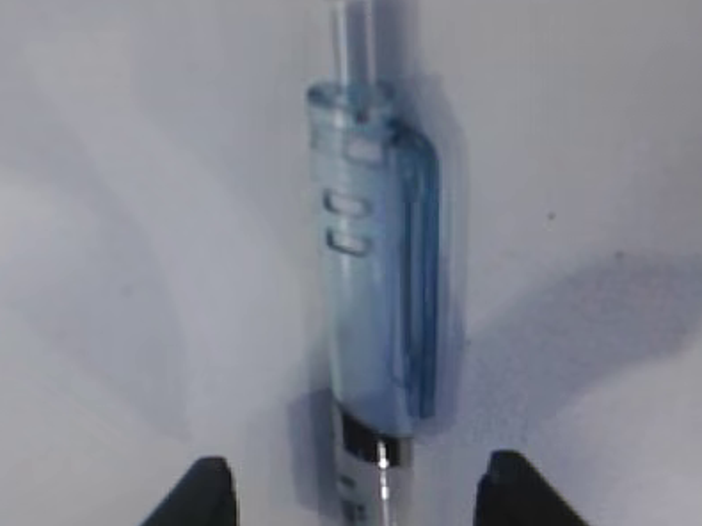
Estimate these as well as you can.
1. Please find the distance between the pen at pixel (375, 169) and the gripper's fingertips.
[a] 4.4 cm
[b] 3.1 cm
[a] 4.4 cm
